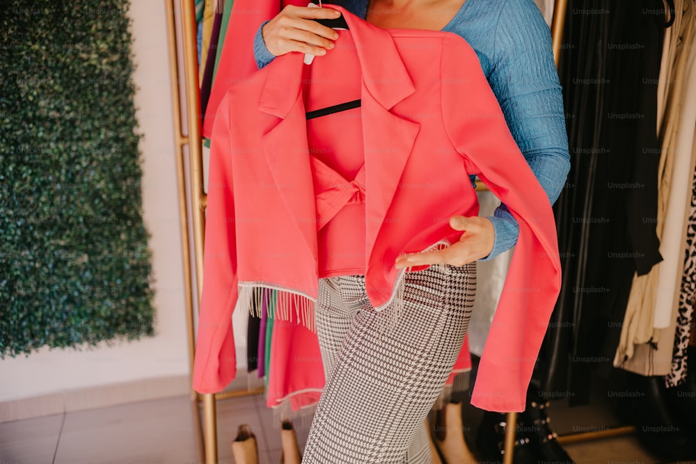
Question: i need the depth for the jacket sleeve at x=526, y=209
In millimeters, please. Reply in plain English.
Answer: The estimated depth of the jacket sleeve at x=526, y=209 from the camera is 905 mm.

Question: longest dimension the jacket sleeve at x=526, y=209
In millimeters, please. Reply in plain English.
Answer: Taking its longest dimension, the jacket sleeve at x=526, y=209 measures about 570 mm.

